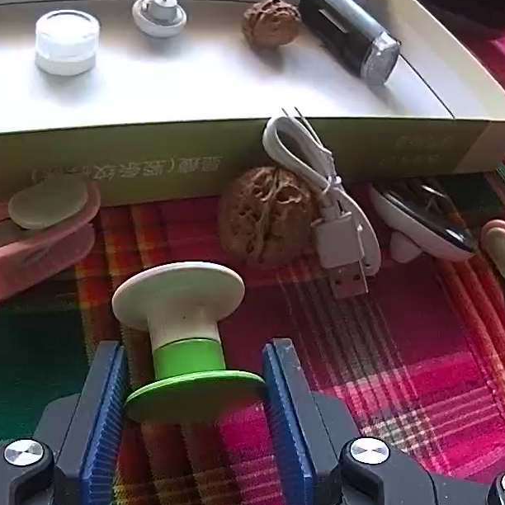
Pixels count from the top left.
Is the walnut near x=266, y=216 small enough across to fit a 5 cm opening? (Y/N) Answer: Y.
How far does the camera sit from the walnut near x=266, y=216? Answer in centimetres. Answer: Somewhere near 14.0 cm.
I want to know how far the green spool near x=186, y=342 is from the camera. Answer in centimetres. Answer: The camera is 11.3 cm from the green spool near x=186, y=342.
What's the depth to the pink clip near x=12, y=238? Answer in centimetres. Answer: The depth is 12.7 cm.
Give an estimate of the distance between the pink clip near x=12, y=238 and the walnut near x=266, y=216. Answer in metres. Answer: I get 0.069 m.
